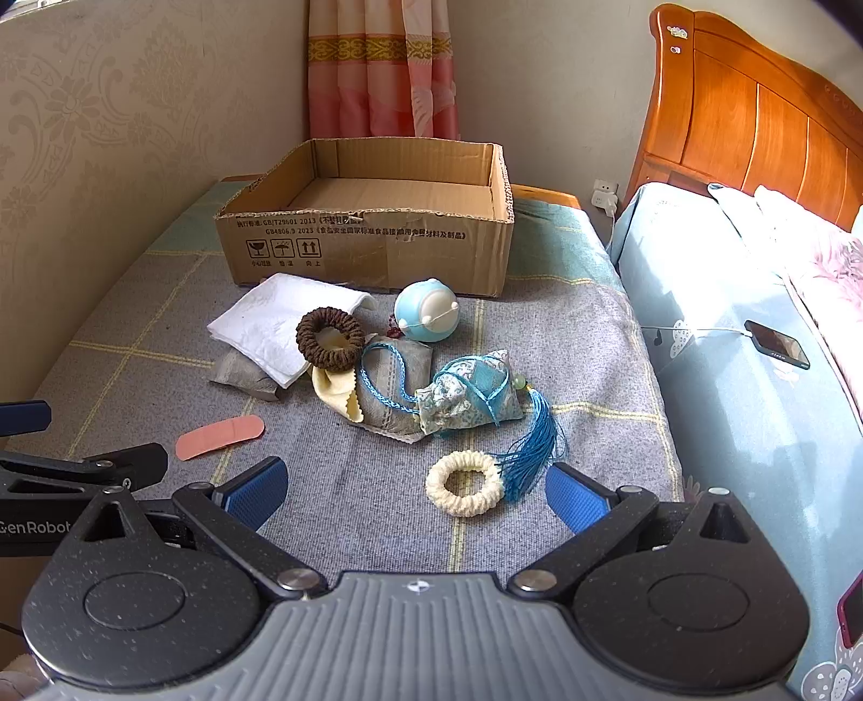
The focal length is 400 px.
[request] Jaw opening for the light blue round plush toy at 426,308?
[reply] approx. 45 mm
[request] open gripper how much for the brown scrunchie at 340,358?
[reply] approx. 45 mm
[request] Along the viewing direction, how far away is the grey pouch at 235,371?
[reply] approx. 265 mm
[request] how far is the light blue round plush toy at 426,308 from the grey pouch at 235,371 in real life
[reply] approx. 143 mm
